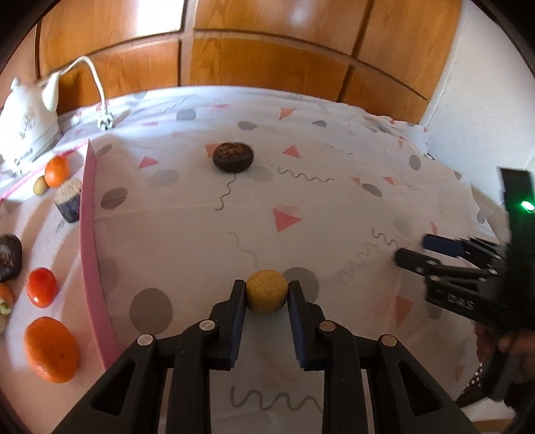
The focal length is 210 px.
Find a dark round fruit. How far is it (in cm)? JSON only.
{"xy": [233, 156], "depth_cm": 20.1}
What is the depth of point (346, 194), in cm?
22.5
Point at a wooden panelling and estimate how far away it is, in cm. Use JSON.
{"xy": [267, 56], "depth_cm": 31.5}
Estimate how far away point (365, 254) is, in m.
0.175
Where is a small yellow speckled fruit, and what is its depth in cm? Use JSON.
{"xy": [266, 292], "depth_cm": 10.4}
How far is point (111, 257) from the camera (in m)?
0.124
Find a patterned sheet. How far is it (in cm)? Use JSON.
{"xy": [334, 207], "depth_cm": 20.7}
